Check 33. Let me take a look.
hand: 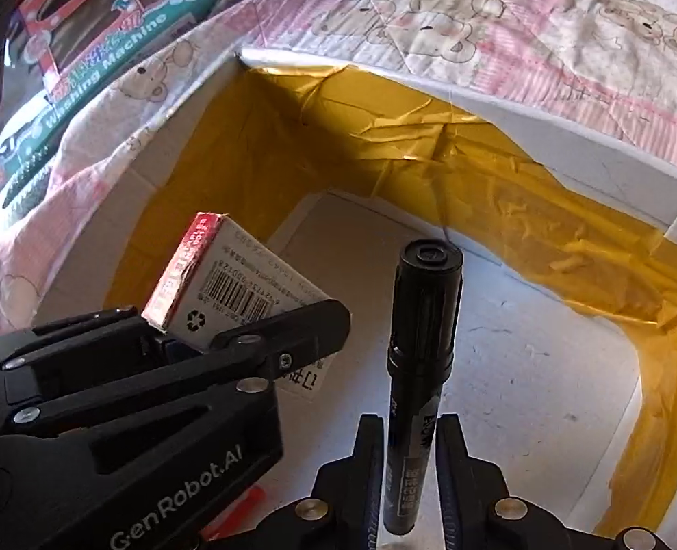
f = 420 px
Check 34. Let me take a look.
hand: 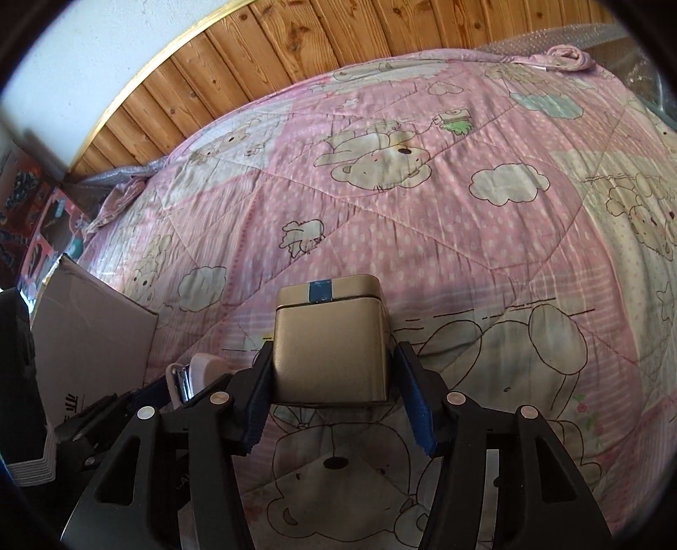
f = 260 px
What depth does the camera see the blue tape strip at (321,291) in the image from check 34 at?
~111 millimeters
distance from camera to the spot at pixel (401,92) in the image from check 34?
~265 millimeters
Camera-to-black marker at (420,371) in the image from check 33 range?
~91 millimeters
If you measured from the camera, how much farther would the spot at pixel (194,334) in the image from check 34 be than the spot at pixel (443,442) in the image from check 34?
~125 millimeters
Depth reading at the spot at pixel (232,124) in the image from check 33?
~194 millimeters
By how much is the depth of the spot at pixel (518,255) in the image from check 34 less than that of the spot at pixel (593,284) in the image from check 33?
34 millimeters
